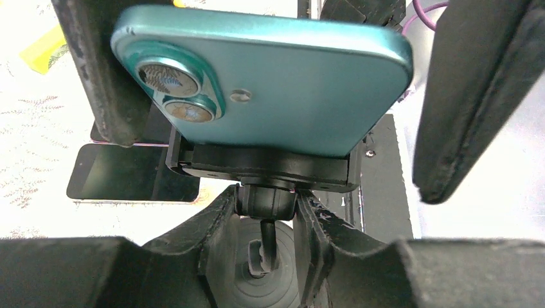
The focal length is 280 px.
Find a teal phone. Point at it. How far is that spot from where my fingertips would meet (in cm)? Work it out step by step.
Where the fingertips would meet: pixel (269, 191), depth ≈ 14.9 cm
Teal phone: pixel (286, 83), depth ≈ 6.7 cm
Ahead = object depth - fingertip depth = 6.7 - 14.9 = -8.2 cm
Right of the fingertips ≈ 0.5 cm
Down from the fingertips ≈ -3.7 cm
Straight-line distance = sqrt(ahead^2 + right^2 + down^2) = sqrt((-8.2)^2 + 0.5^2 + (-3.7)^2) = 9.0 cm
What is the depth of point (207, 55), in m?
0.061
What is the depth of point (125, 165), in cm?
32.3
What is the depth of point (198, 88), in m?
0.069
